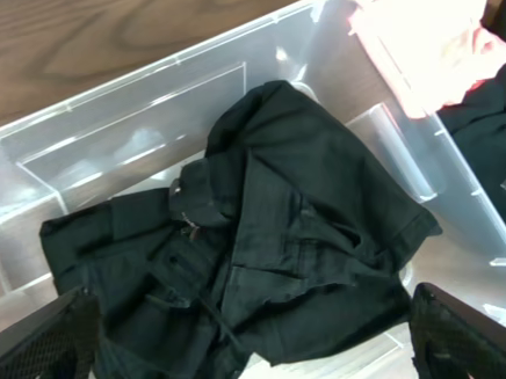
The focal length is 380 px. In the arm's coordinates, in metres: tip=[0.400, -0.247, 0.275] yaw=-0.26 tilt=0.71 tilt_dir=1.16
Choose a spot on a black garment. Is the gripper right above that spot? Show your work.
Black garment: pixel (267, 240)
Going straight down, the gripper lands at: (210, 277)
Error right in the picture ≈ 0.043 m
Error up in the picture ≈ 0.029 m
Picture right, in the arm's axes = (cos(yaw), sin(yaw)) = (cos(-0.26), sin(-0.26)) = (0.966, -0.257)
Picture up, in the arm's axes = (-sin(yaw), cos(yaw)) = (0.257, 0.966)
Move = error right × picture right + error up × picture up = 0.043 × (0.966, -0.257) + 0.029 × (0.257, 0.966) = (0.049, 0.017) m
Target = tip + move = (0.400, -0.247) + (0.049, 0.017) = (0.449, -0.230) m
Distance to move = √(0.049² + 0.017²) = 0.052 m
Lined up (within 0.02 m)? 0.052 ≥ 0.02, so no
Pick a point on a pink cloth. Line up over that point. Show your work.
Pink cloth: pixel (429, 20)
Going straight down, the gripper lands at: (210, 277)
Error right in the picture ≈ 0.222 m
Error up in the picture ≈ 0.261 m
Picture right, in the arm's axes = (cos(yaw), sin(yaw)) = (cos(-0.26), sin(-0.26)) = (0.966, -0.257)
Picture up, in the arm's axes = (-sin(yaw), cos(yaw)) = (0.257, 0.966)
Move = error right × picture right + error up × picture up = 0.222 × (0.966, -0.257) + 0.261 × (0.257, 0.966) = (0.282, 0.195) m
Target = tip + move = (0.400, -0.247) + (0.282, 0.195) = (0.682, -0.052) m
Distance to move = √(0.282² + 0.195²) = 0.343 m
Already lined up (within 0.02 m)? 0.343 ≥ 0.02, so no
